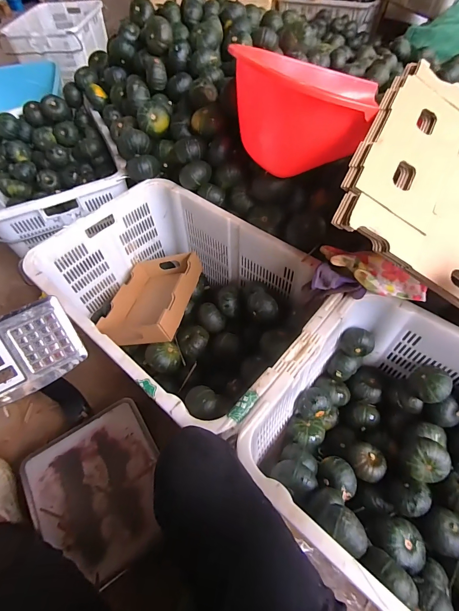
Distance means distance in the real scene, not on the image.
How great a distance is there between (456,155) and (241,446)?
636 millimetres

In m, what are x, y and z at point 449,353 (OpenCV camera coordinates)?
(0.456, 0.100, 0.658)

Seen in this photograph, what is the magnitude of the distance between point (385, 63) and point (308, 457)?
1232mm

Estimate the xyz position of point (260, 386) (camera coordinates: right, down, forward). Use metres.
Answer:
(0.055, 0.145, 0.565)

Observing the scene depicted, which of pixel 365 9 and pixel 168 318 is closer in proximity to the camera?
pixel 168 318

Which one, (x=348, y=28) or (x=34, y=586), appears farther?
(x=348, y=28)

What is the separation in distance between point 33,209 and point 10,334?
0.44m

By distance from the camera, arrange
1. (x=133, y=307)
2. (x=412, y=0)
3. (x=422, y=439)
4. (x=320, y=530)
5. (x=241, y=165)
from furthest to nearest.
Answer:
(x=412, y=0)
(x=133, y=307)
(x=241, y=165)
(x=422, y=439)
(x=320, y=530)

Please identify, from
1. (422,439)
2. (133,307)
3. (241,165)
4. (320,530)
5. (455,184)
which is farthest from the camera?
(133,307)

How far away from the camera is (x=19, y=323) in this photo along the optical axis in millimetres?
624

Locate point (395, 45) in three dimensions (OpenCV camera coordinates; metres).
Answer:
(0.772, -1.205, 1.472)

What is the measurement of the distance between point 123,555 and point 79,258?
28.01 inches

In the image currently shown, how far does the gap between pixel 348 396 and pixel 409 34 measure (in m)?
1.66

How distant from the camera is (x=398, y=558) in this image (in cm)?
55.7

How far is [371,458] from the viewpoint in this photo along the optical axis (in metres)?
0.68

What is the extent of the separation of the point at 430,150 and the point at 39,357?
0.83 m

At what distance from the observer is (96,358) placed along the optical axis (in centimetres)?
93.4

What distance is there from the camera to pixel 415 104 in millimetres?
568

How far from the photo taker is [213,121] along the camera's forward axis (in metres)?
0.85

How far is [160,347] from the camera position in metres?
0.80

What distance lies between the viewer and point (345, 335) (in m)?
0.74

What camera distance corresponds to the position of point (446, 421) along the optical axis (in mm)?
673

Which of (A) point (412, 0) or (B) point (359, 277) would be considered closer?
(B) point (359, 277)
